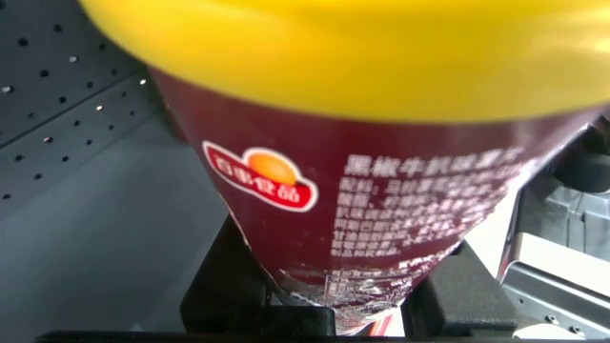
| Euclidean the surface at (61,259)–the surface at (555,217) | 581 mm |
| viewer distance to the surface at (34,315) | 201 mm |
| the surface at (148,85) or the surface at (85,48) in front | The surface at (85,48) |
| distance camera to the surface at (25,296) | 207 mm |
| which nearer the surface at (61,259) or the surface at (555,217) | The surface at (61,259) |
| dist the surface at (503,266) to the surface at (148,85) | 490 mm |
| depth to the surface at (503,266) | 412 mm |
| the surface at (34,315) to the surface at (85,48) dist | 203 mm |
